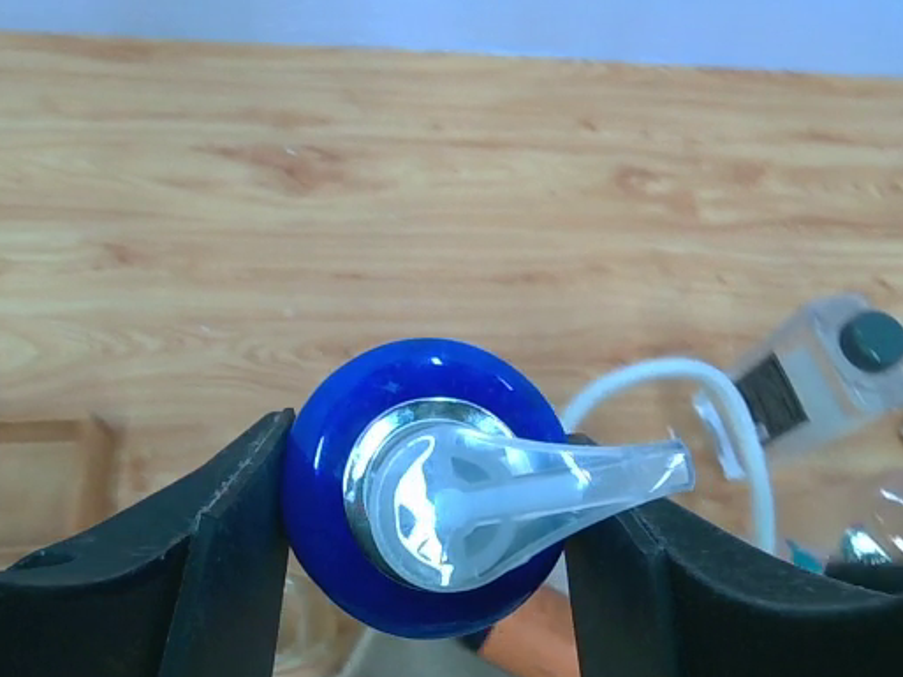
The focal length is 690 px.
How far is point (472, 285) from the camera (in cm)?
57.4
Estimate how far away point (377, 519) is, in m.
0.101
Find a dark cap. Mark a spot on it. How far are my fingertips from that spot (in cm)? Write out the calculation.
Where the fingertips would meet: at (435, 443), depth ≈ 14.9 cm
Dark cap: at (872, 342), depth ≈ 38.3 cm
Forward = object depth - fingertip depth = 38.3 - 14.9 = 23.4 cm
Right of the fingertips ≈ 24.4 cm
Down from the fingertips ≈ -2.7 cm
Distance = √(forward² + right² + down²) = √(23.4² + 24.4² + (-2.7)²) = 33.9 cm
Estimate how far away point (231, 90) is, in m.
0.629
